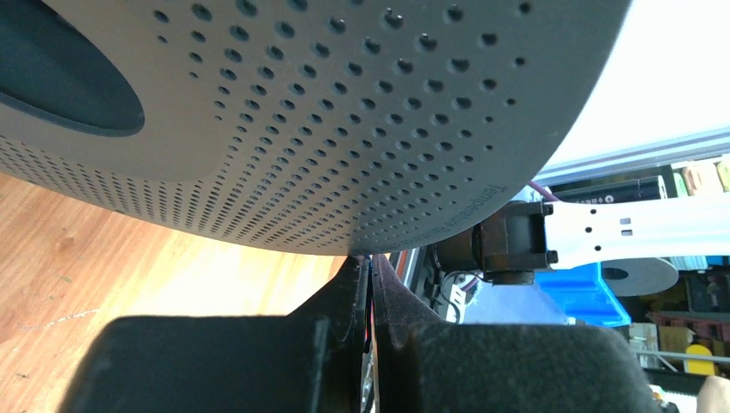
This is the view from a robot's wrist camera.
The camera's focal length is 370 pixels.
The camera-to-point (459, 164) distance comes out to 3 in.
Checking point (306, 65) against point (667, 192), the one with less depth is point (306, 65).
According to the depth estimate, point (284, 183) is 4 in from the camera.
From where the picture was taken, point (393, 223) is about 4 in away.
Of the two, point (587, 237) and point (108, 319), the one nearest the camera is point (108, 319).
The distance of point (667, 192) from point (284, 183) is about 31 in.
